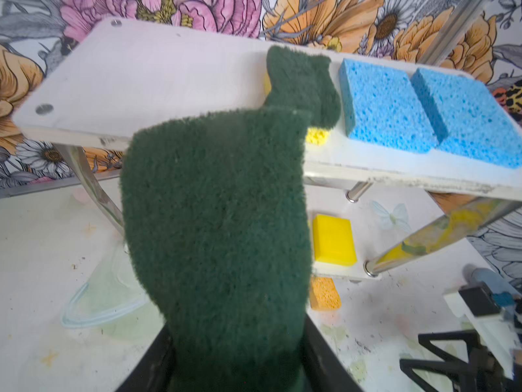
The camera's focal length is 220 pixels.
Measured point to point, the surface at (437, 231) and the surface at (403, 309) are 0.252 m apart.
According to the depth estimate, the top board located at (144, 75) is 0.211 m from the camera.
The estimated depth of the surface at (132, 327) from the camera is 0.384 m.
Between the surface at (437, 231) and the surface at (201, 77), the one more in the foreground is the surface at (201, 77).
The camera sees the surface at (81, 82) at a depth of 0.189 m.
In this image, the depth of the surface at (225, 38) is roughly 0.278 m.
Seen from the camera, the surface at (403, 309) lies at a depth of 0.502 m.
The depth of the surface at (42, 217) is 0.446 m.
